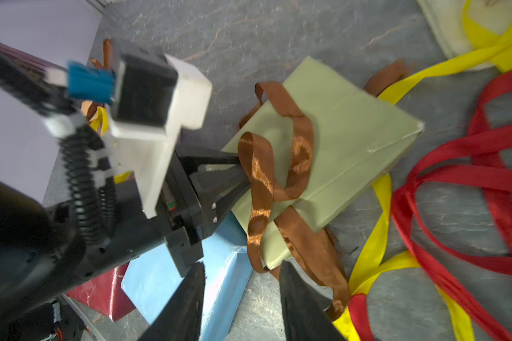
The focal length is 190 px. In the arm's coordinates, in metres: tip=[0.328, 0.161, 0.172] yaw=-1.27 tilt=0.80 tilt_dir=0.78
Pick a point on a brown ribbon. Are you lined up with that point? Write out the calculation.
Brown ribbon: pixel (261, 177)
Going straight down, the gripper lands at: (283, 247)
Offset right in the image ≈ -0.008 m
Offset up in the image ≈ 0.057 m
Image right, in the arm's axes = (cos(yaw), sin(yaw)) = (cos(-1.27), sin(-1.27)) = (0.296, -0.955)
Image up, in the arm's axes = (-sin(yaw), cos(yaw)) = (0.955, 0.296)
Move = offset right * image right + offset up * image up = -0.008 * (0.296, -0.955) + 0.057 * (0.955, 0.296) = (0.052, 0.025) m
New position = tip + move = (0.328, 0.161) + (0.052, 0.025) = (0.380, 0.186) m
Distance to move = sqrt(0.052^2 + 0.025^2) = 0.058 m
Lined up (within 0.02 m)? 0.058 >= 0.02, so no
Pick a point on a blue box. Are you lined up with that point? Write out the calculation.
Blue box: pixel (158, 280)
Going straight down, the gripper lands at: (283, 247)
Offset right in the image ≈ -0.145 m
Offset up in the image ≈ -0.043 m
Image right, in the arm's axes = (cos(yaw), sin(yaw)) = (cos(-1.27), sin(-1.27)) = (0.296, -0.955)
Image up, in the arm's axes = (-sin(yaw), cos(yaw)) = (0.955, 0.296)
Move = offset right * image right + offset up * image up = -0.145 * (0.296, -0.955) + (-0.043) * (0.955, 0.296) = (-0.084, 0.126) m
New position = tip + move = (0.328, 0.161) + (-0.084, 0.126) = (0.244, 0.287) m
Distance to move = sqrt((-0.084)^2 + 0.126^2) = 0.151 m
Lined up (within 0.02 m)? 0.151 >= 0.02, so no
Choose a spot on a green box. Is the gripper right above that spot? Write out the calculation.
Green box: pixel (350, 133)
Going straight down, the gripper lands at: (283, 247)
Offset right in the image ≈ 0.063 m
Offset up in the image ≈ 0.095 m
Image right, in the arm's axes = (cos(yaw), sin(yaw)) = (cos(-1.27), sin(-1.27)) = (0.296, -0.955)
Image up, in the arm's axes = (-sin(yaw), cos(yaw)) = (0.955, 0.296)
Move = offset right * image right + offset up * image up = 0.063 * (0.296, -0.955) + 0.095 * (0.955, 0.296) = (0.109, -0.032) m
New position = tip + move = (0.328, 0.161) + (0.109, -0.032) = (0.437, 0.129) m
Distance to move = sqrt(0.109^2 + (-0.032)^2) = 0.114 m
Lined up (within 0.02 m)? 0.114 >= 0.02, so no
